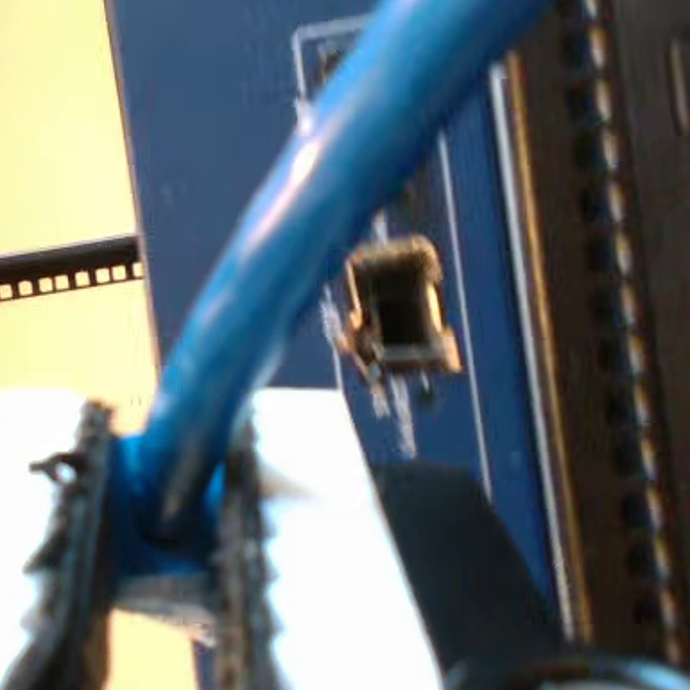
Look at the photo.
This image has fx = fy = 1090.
The estimated width of the port at pixel x=400, y=332 is 1 centimeter.
The port at pixel x=400, y=332 is at a depth of 14 centimeters.
